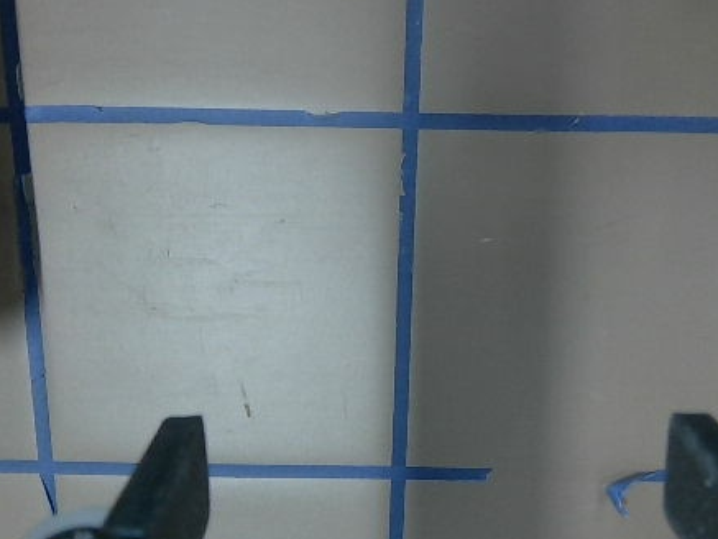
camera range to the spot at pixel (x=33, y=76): 45.9 cm.
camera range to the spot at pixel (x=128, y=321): 50.0 cm.
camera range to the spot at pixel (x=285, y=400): 51.3 cm.
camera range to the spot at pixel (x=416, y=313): 49.4 cm.
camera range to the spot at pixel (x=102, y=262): 48.9 cm.
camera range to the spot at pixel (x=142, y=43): 45.2 cm.
